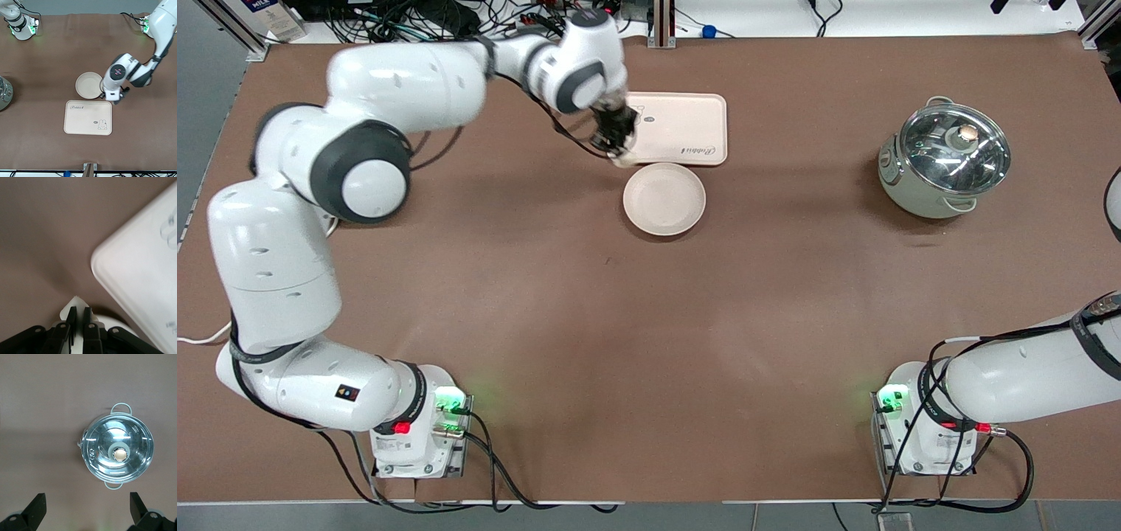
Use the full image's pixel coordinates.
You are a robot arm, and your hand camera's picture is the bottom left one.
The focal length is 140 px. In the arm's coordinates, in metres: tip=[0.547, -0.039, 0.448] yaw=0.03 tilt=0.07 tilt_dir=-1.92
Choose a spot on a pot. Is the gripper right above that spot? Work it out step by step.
Pot: pixel (117, 450)
Where the gripper would land: (96, 440)
Error right in the image ≈ 0.067 m
Error up in the image ≈ -0.012 m
Image right, in the arm's axes = (cos(yaw), sin(yaw)) = (cos(0.03), sin(0.03)) = (1.000, 0.030)
Image up, in the arm's axes = (-sin(yaw), cos(yaw)) = (-0.030, 1.000)
Move = error right × image right + error up × image up = 0.067 × (1.000, 0.030) + (-0.012) × (-0.030, 1.000) = (0.067, -0.010) m
Target = tip + move = (0.547, -0.039) + (0.067, -0.010) = (0.614, -0.049) m
Distance to move = √(0.067² + (-0.010)²) = 0.068 m
Lined up (within 0.02 m)? 0.068 ≥ 0.02, so no
